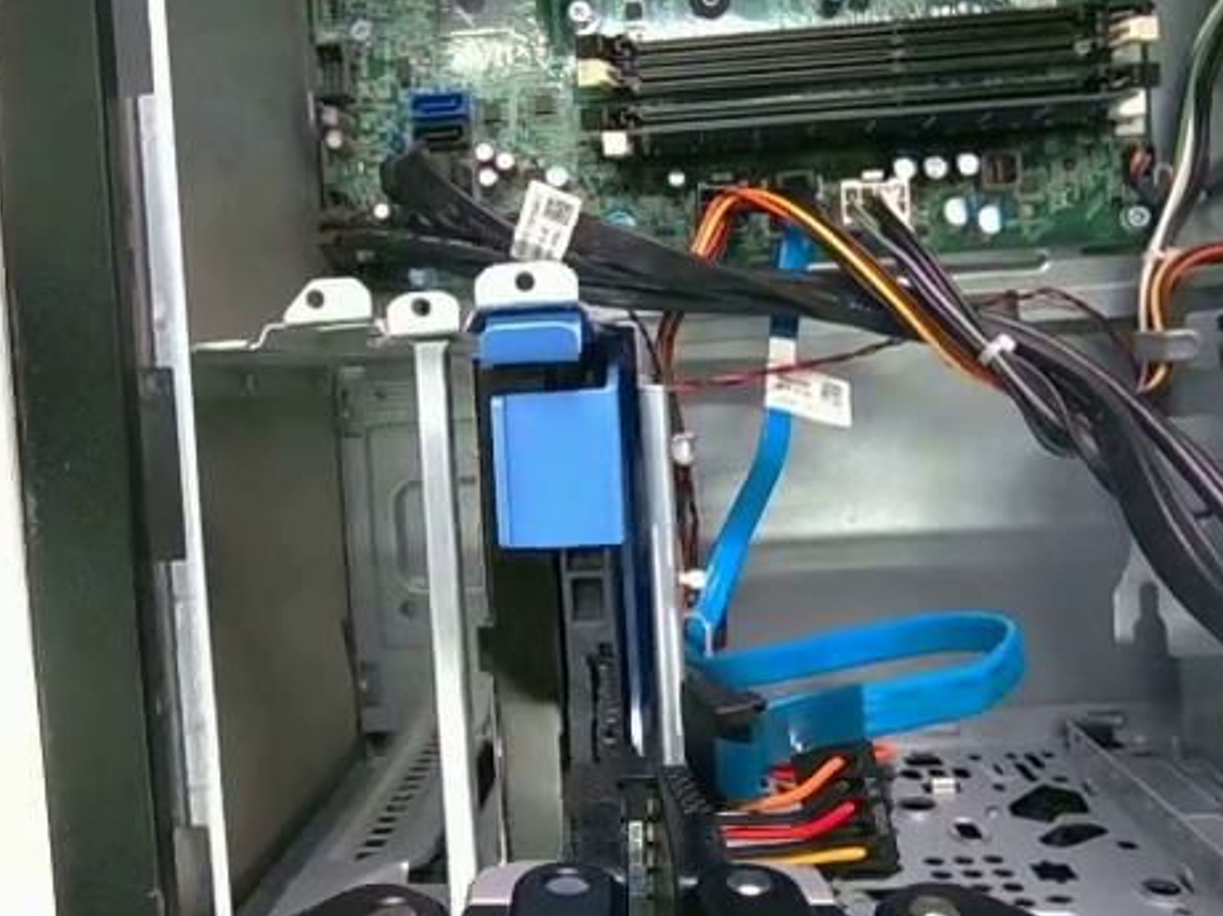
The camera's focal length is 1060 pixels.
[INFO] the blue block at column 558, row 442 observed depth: 18 centimetres.
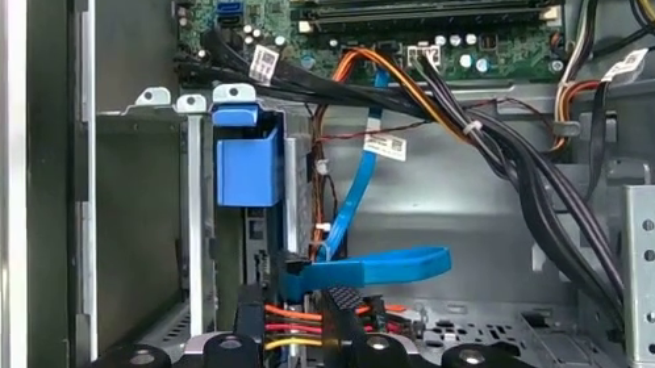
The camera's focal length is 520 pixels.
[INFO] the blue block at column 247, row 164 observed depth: 21 centimetres.
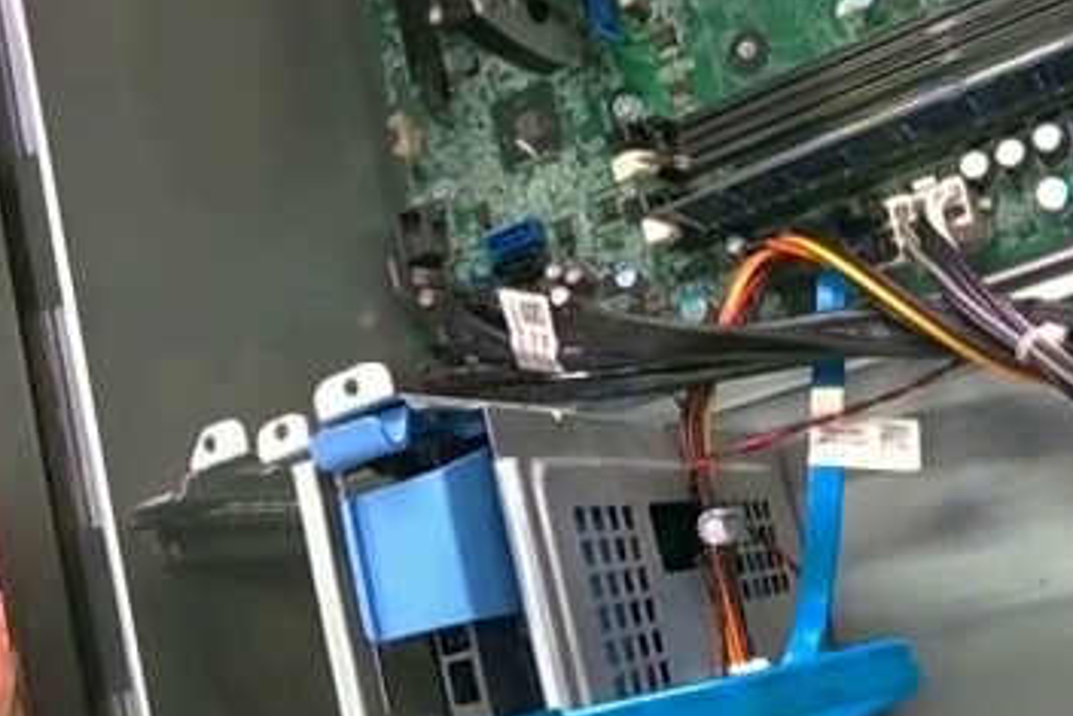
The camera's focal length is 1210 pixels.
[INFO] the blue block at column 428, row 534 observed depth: 21 centimetres.
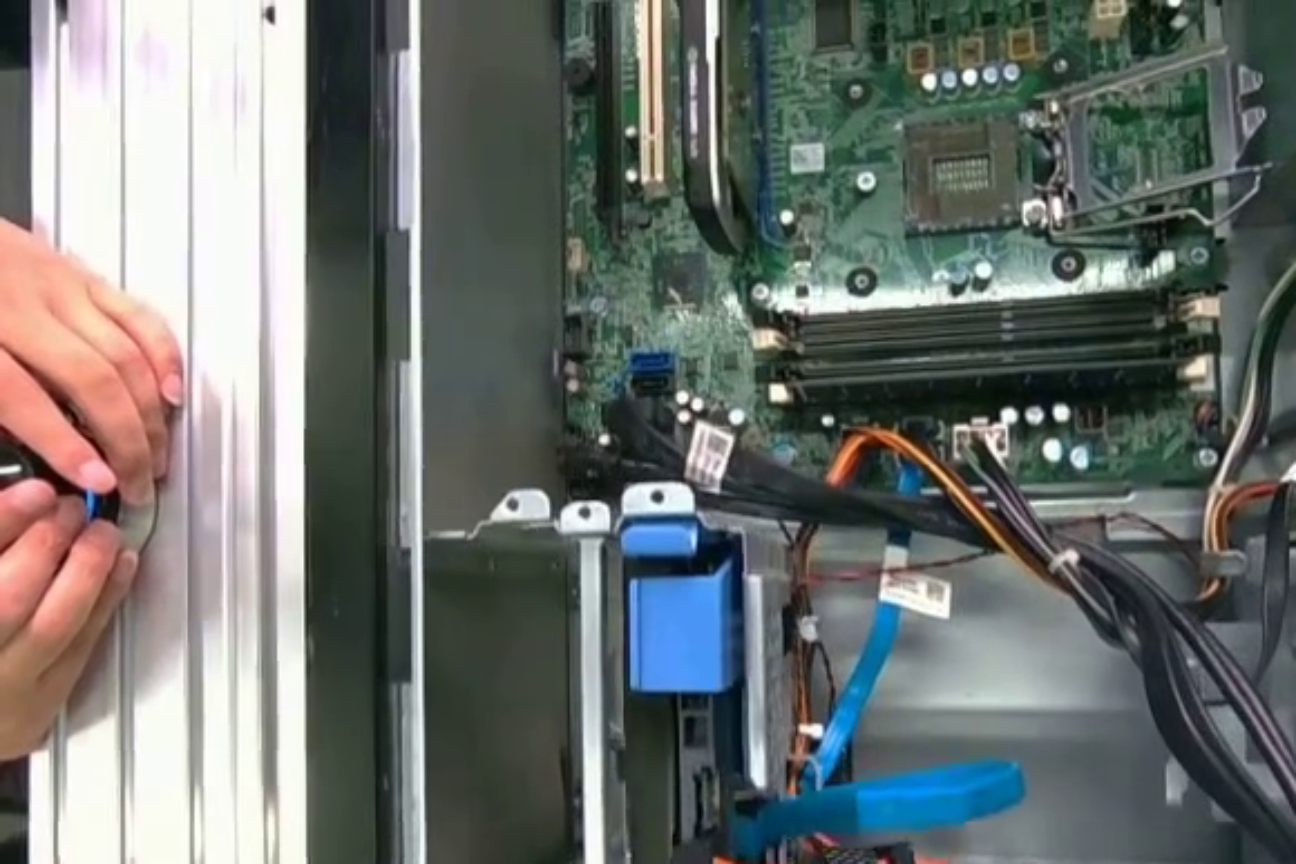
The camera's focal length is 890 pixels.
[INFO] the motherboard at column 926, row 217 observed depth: 34 centimetres.
